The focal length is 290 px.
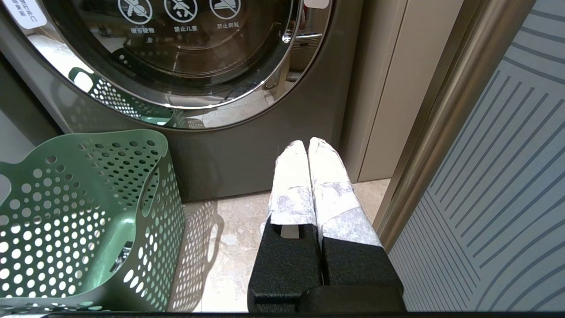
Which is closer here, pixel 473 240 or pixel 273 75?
pixel 473 240

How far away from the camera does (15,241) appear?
54.3 cm

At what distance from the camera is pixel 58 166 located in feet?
2.11

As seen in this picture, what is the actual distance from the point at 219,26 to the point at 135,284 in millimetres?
479

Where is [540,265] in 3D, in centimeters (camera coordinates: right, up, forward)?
(21.4, -8.9, 23.4)

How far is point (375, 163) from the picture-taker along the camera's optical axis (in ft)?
2.79

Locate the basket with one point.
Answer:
(145, 185)

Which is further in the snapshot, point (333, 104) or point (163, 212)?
point (333, 104)

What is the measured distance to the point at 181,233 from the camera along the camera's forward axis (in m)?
0.76

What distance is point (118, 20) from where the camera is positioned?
1.575 feet

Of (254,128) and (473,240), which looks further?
(254,128)

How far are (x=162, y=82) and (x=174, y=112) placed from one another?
0.217 feet

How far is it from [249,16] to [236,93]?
15.4 centimetres

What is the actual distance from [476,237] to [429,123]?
13.3cm

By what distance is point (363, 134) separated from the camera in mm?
762

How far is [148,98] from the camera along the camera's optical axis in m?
0.57

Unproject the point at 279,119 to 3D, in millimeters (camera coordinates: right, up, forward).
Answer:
(-10, 95, 688)

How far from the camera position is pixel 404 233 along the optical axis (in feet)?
1.51
